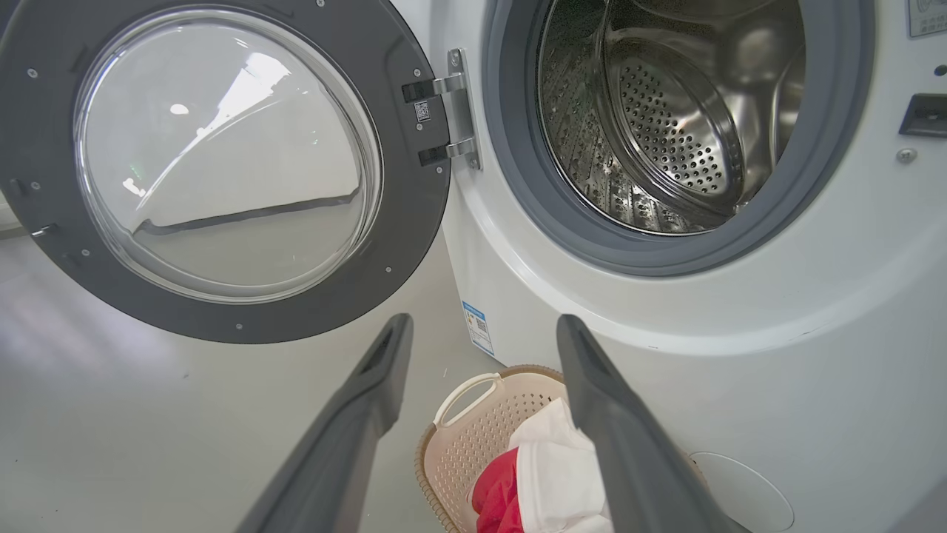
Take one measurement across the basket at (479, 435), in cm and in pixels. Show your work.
Real span ≈ 21.9 cm
Endpoints: (432, 508), (526, 365)
Apparent span = √((526 − 432)² + (508 − 365)²) = 171 px
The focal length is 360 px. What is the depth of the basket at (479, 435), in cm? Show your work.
Depth = focal length × real span ÷ apparent span = 360 × 21.9 ÷ 171 = 46.1 cm
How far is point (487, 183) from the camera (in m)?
0.492
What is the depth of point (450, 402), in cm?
48.2
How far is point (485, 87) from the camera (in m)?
0.412
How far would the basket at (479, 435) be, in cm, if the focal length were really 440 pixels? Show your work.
Depth = focal length × real span ÷ apparent span = 440 × 21.9 ÷ 171 = 56.4 cm
